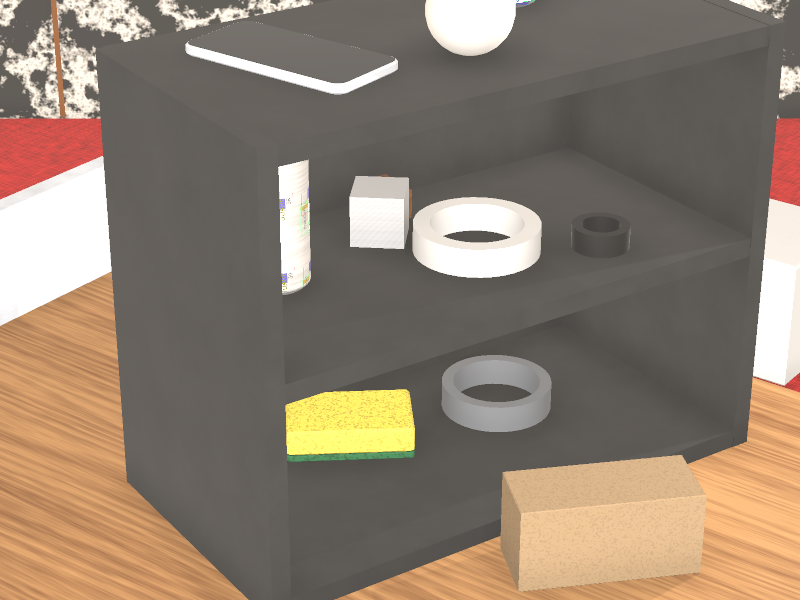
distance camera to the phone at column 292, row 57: 1.4 m
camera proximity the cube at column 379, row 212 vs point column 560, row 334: the cube at column 379, row 212
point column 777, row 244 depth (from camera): 3.1 m
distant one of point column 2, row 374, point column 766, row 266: point column 766, row 266
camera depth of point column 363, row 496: 1.6 m
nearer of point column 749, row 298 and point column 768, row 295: point column 749, row 298
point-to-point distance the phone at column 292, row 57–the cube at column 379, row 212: 0.2 m
